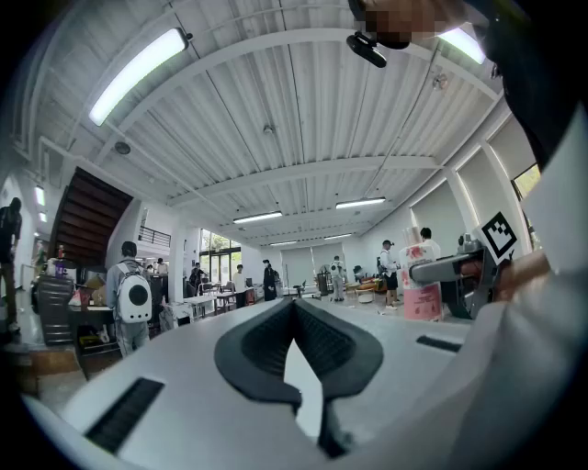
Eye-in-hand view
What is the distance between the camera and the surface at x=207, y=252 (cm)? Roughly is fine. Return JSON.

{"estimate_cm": 580}

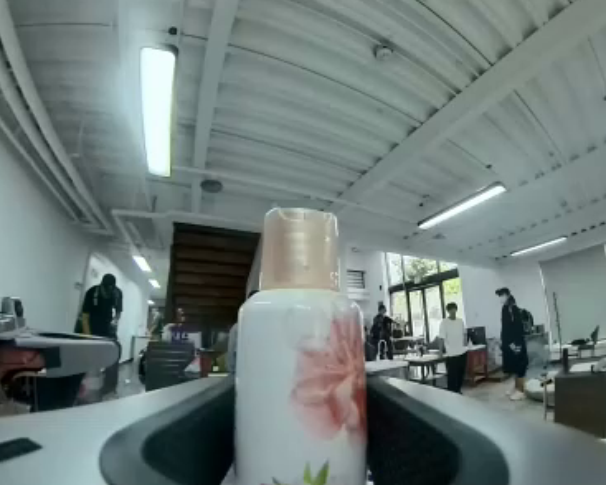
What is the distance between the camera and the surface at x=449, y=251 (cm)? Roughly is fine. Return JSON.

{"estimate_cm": 471}

